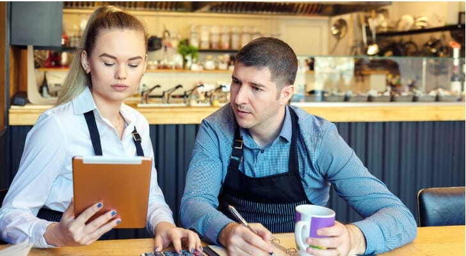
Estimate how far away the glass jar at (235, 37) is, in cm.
764.1
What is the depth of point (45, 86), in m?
5.094
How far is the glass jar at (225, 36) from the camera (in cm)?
764.1
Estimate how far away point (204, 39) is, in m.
7.566
